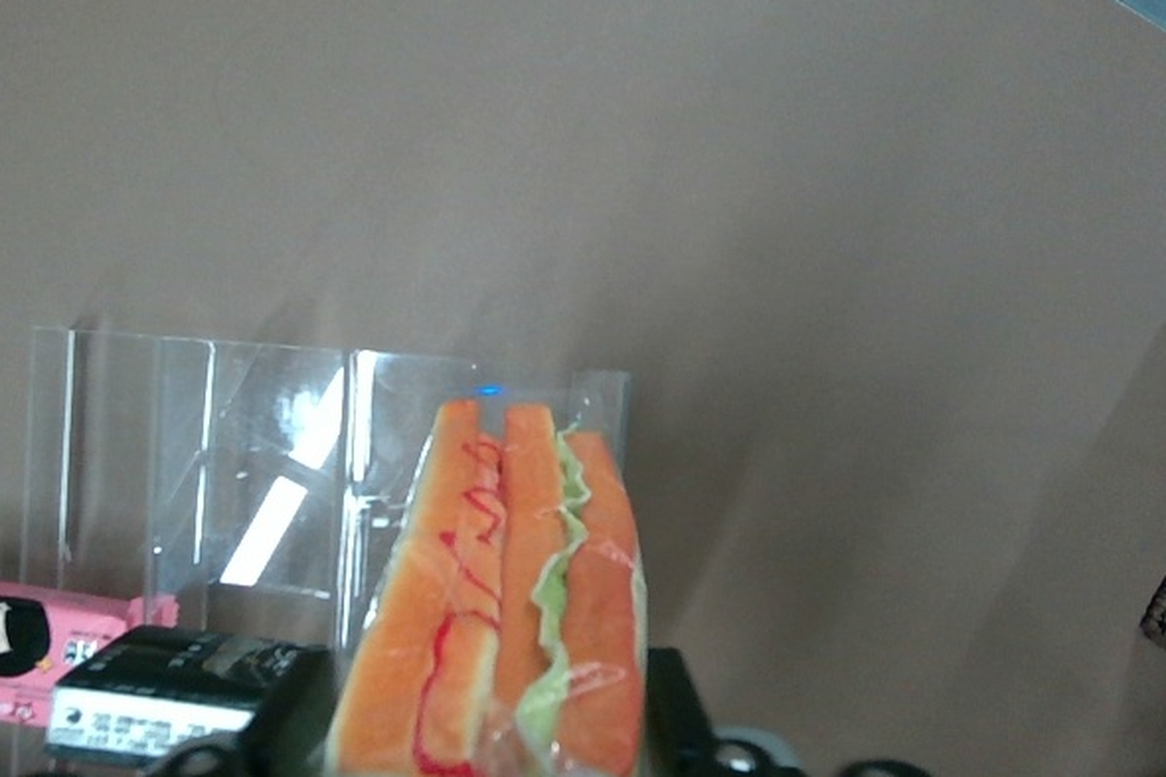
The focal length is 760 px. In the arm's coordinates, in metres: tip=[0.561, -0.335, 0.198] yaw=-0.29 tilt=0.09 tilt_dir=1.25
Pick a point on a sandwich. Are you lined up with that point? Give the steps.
Sandwich: pixel (487, 732)
Where the gripper would land: (494, 674)
Gap right in the picture ≈ 0.001 m
Gap up in the picture ≈ 0.003 m
Picture right, in the arm's axes = (cos(yaw), sin(yaw)) = (cos(-0.29), sin(-0.29)) = (0.958, -0.286)
Picture up, in the arm's axes = (-sin(yaw), cos(yaw)) = (0.286, 0.958)
Move = gap right * picture right + gap up * picture up = 0.001 * (0.958, -0.286) + 0.003 * (0.286, 0.958) = (0.002, 0.003) m
New position = tip + move = (0.561, -0.335) + (0.002, 0.003) = (0.563, -0.332) m
Distance to move = sqrt(0.002^2 + 0.003^2) = 0.004 m
Lined up (within 0.02 m)? 0.004 < 0.02, so yes
